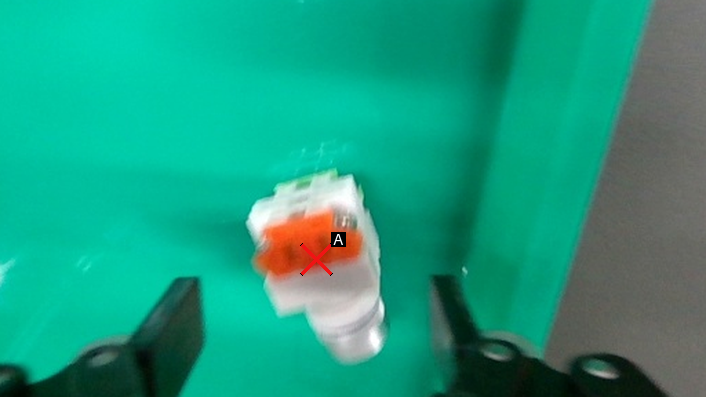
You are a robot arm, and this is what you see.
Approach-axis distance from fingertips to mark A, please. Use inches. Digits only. 0.4
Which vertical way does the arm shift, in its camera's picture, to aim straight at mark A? up
